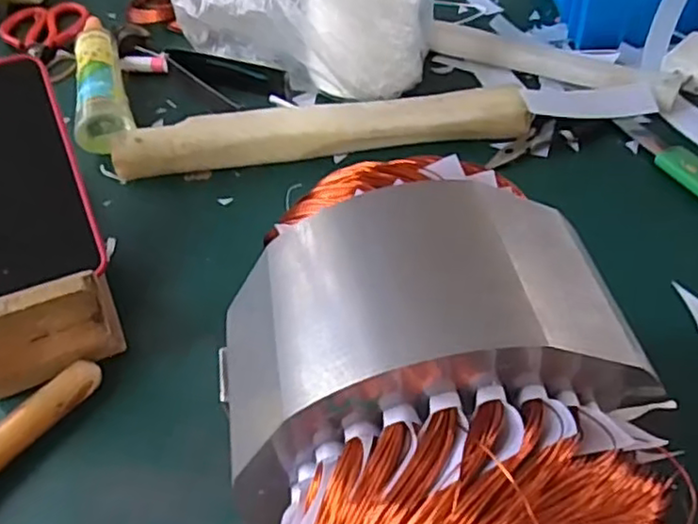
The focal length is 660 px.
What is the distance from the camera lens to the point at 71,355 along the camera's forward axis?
0.40 m

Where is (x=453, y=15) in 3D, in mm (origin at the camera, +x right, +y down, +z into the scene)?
(107, -253, 675)

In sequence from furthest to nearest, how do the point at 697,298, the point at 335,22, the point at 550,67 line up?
the point at 550,67
the point at 335,22
the point at 697,298

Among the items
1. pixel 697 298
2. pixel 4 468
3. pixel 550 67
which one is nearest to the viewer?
pixel 4 468

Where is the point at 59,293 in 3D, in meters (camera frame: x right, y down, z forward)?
(-0.163, 0.018, 0.366)

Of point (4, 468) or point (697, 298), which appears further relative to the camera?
point (697, 298)

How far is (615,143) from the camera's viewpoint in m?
0.52

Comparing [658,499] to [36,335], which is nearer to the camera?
[658,499]

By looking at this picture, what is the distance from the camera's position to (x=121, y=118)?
0.56 metres

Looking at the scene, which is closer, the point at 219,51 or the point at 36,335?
the point at 36,335

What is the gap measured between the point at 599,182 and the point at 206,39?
374 mm

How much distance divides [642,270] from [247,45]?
1.297ft

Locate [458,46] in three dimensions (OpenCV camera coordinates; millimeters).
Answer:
(102, -201, 614)

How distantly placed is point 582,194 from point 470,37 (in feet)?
0.69

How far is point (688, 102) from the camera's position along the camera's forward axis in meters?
0.54

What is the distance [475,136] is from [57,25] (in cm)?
48.6

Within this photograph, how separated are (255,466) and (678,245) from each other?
0.34 meters

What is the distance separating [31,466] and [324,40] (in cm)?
36.6

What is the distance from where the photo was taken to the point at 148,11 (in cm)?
73.3

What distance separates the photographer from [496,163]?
1.695ft

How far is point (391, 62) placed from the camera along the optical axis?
553mm

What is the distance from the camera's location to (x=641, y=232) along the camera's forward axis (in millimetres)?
458

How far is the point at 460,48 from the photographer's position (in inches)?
24.15
